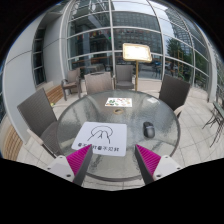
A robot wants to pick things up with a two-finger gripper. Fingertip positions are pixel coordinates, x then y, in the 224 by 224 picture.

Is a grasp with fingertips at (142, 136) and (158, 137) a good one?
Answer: No

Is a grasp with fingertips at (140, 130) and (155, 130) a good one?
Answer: Yes

